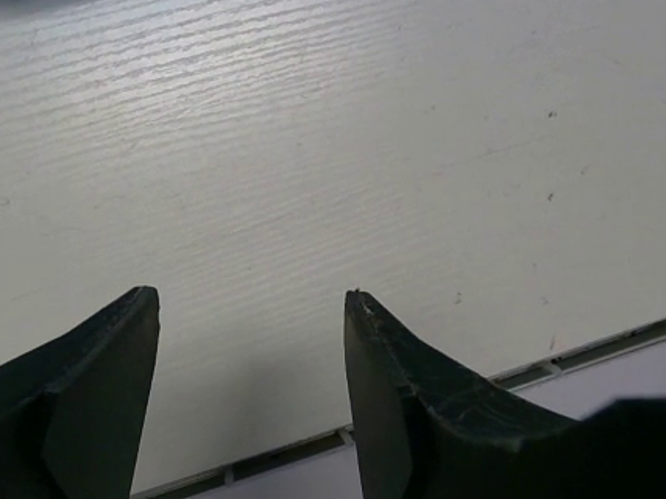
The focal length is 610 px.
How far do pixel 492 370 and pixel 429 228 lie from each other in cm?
6.8

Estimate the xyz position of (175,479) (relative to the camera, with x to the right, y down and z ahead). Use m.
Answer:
(-0.067, 0.097, 0.255)

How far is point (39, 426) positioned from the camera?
0.075 meters

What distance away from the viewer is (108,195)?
0.792ft

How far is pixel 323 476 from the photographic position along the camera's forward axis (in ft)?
0.863

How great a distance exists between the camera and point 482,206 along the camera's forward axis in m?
0.269

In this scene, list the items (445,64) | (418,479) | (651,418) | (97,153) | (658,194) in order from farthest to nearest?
1. (658,194)
2. (445,64)
3. (97,153)
4. (418,479)
5. (651,418)

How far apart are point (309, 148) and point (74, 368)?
177 millimetres

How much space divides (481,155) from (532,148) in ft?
0.075

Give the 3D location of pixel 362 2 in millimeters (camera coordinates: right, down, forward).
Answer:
(12, -102, 253)

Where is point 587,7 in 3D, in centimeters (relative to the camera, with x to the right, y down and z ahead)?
(10.8, -10.4, 27.0)

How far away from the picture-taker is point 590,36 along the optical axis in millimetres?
271

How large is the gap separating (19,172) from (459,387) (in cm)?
21.1

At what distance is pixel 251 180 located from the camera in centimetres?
25.1

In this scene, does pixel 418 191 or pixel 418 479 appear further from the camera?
pixel 418 191

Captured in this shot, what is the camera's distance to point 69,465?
8.5 centimetres

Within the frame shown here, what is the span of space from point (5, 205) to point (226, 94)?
0.330 ft

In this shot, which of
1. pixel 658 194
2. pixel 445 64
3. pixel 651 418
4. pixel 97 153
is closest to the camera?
pixel 651 418

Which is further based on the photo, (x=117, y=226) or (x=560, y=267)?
(x=560, y=267)

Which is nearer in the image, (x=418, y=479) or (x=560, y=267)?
(x=418, y=479)

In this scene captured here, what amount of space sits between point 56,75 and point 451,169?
6.59 inches

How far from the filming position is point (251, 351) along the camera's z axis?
10.11 inches

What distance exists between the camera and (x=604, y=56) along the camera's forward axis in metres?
0.273
